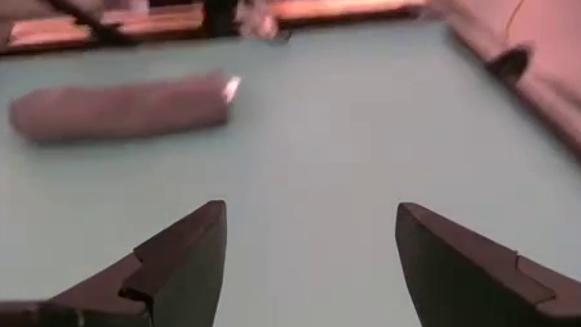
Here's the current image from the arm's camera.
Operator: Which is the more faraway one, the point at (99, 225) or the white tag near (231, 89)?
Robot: the white tag near (231, 89)
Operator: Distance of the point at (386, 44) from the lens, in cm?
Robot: 76.6cm
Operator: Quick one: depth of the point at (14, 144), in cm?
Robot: 55.1cm
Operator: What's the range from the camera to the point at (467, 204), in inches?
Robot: 19.3in
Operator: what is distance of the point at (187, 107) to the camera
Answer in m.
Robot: 0.562m
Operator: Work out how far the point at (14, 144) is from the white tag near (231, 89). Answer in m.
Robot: 0.309m
